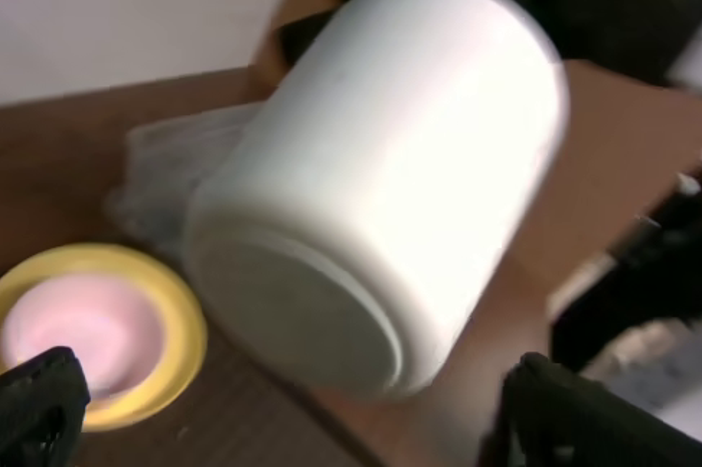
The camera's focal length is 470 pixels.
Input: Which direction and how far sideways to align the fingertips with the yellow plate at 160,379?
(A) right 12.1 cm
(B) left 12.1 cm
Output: B
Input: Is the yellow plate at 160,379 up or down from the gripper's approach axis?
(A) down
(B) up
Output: A
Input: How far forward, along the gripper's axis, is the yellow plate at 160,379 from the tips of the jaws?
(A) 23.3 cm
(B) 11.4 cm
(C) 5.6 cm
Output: A
